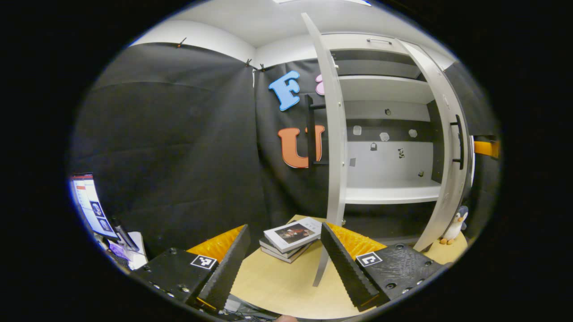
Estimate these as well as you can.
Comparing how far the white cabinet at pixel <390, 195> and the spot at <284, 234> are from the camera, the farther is the spot at <284, 234>.
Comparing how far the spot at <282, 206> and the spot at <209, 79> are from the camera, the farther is the spot at <282, 206>.
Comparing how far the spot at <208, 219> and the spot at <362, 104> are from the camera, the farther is the spot at <208, 219>.
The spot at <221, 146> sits 74.8 centimetres from the camera.
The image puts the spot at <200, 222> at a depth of 62.8 centimetres.
